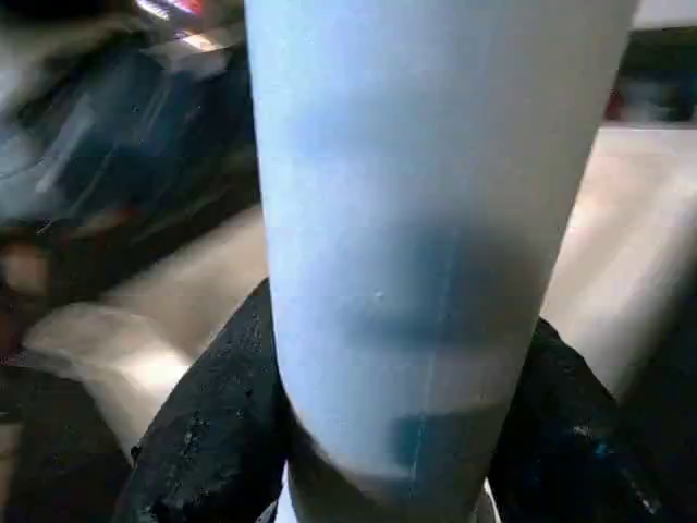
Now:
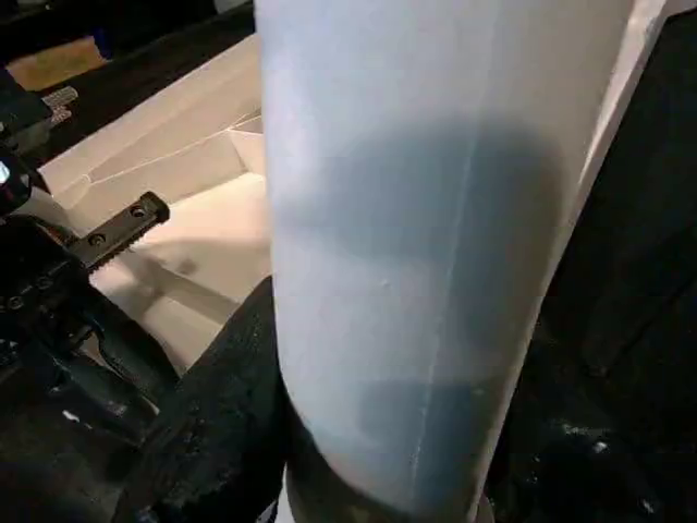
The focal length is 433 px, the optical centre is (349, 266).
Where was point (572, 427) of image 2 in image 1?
on the gripper
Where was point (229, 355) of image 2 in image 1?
on the gripper
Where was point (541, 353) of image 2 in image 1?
on the gripper
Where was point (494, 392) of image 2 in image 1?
on the gripper
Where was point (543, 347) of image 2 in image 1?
on the gripper
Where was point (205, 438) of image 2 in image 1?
on the gripper
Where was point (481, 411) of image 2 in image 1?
on the gripper
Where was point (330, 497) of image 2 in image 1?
on the gripper
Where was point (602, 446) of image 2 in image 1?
on the gripper
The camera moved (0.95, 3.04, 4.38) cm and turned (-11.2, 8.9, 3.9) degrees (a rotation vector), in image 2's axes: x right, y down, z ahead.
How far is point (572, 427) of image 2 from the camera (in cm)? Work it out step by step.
Match in image 1: it moves with the camera, so can't triangulate
Estimated depth ≈ 6.2 cm
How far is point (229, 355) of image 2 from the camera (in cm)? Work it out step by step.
Match in image 1: it moves with the camera, so can't triangulate
Estimated depth ≈ 7.1 cm
